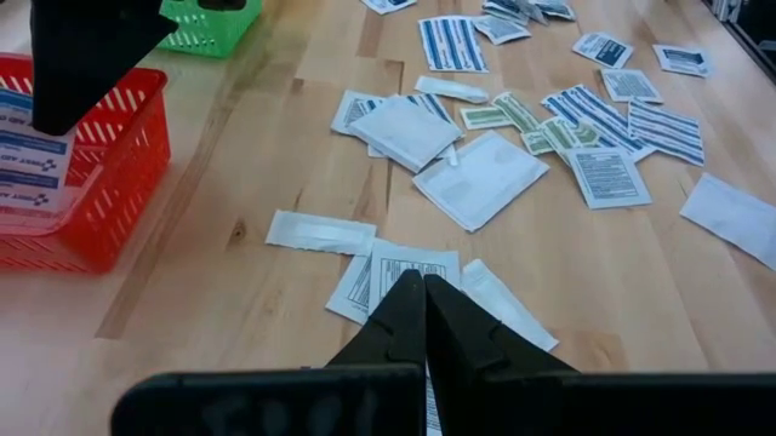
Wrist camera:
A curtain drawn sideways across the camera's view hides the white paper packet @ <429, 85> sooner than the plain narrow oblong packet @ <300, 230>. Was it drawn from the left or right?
right
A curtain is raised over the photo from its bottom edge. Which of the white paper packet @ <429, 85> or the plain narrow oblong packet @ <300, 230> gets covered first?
the plain narrow oblong packet
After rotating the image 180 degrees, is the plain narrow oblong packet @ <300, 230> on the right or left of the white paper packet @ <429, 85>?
right
